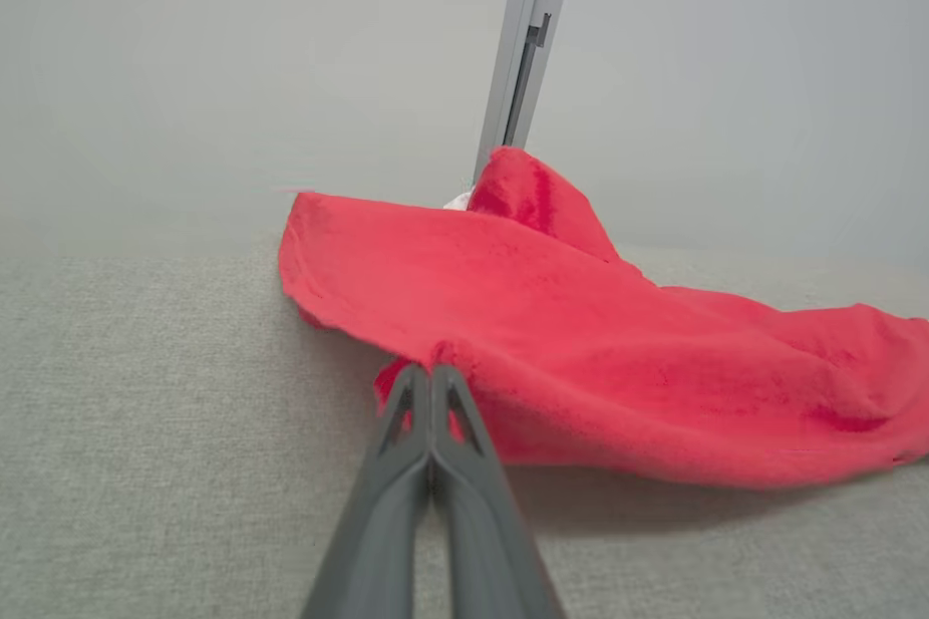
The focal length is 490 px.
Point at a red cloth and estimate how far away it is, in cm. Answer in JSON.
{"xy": [681, 384], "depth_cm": 19.6}
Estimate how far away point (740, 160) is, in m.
0.687
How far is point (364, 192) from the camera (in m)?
0.630
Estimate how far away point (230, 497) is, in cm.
16.6
